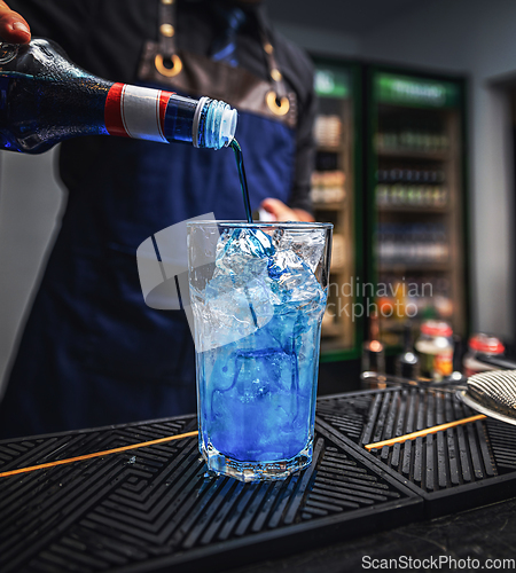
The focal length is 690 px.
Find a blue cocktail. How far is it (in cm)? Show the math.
Pixel: (257, 342)
Endpoints: (255, 479), (259, 225)
Size in the image = sqrt((259 - 255)^2 + (479 - 225)^2) = 254 px
True size ≈ 16.5 cm
Depth = focal length * true size / size in the image = 690 * 16.5 / 254 = 44.8 cm
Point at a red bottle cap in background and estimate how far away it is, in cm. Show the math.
Pixel: (486, 344)
Endpoints: (469, 340), (505, 348)
Size in the image = sqrt((505 - 469)^2 + (348 - 340)^2) = 37 px
True size ≈ 4.2 cm
Depth = focal length * true size / size in the image = 690 * 4.2 / 37 = 78.3 cm
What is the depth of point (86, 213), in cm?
81.1
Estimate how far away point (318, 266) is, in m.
0.469
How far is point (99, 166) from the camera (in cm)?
80.4
